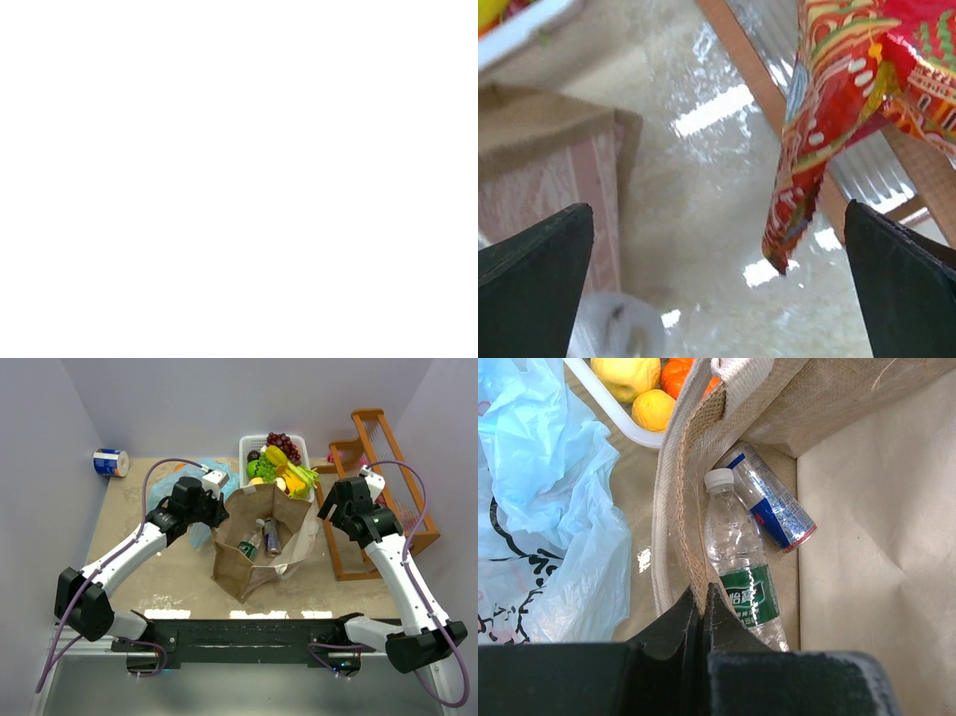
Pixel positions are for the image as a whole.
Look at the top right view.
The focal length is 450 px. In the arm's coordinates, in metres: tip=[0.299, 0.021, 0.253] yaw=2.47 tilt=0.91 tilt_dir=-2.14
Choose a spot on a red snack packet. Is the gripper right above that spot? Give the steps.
Red snack packet: pixel (896, 26)
Where the gripper would land: (757, 188)
Error right in the image: about 0.047 m
Error up in the image: about 0.048 m
Image right, in the arm's axes = (cos(yaw), sin(yaw)) = (cos(2.47), sin(2.47)) = (-0.783, 0.622)
Image up, in the arm's axes = (-sin(yaw), cos(yaw)) = (-0.622, -0.783)
Move = error right * image right + error up * image up = 0.047 * (-0.783, 0.622) + 0.048 * (-0.622, -0.783) = (-0.067, -0.008) m
New position = tip + move = (0.299, 0.021) + (-0.067, -0.008) = (0.232, 0.013) m
Length of the move = sqrt((-0.067)^2 + (-0.008)^2) = 0.067 m
Lined up (within 0.02 m)? 0.067 >= 0.02, so no
